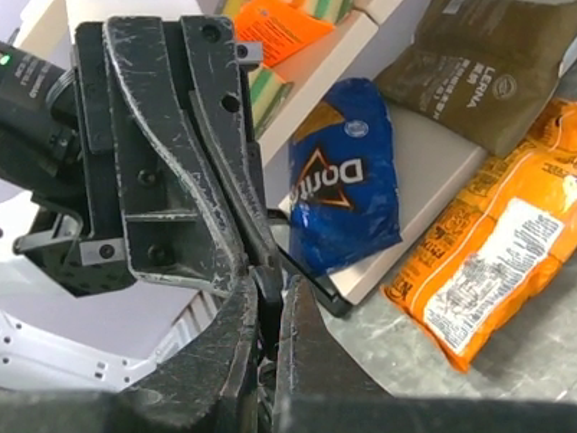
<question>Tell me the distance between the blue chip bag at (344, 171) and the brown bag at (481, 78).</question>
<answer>approx. 18.5 cm</answer>
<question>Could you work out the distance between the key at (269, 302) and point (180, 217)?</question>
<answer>approx. 9.0 cm</answer>
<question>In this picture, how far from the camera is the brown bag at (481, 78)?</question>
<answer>approx. 61.7 cm</answer>
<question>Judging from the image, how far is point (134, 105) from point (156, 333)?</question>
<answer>approx. 79.3 cm</answer>
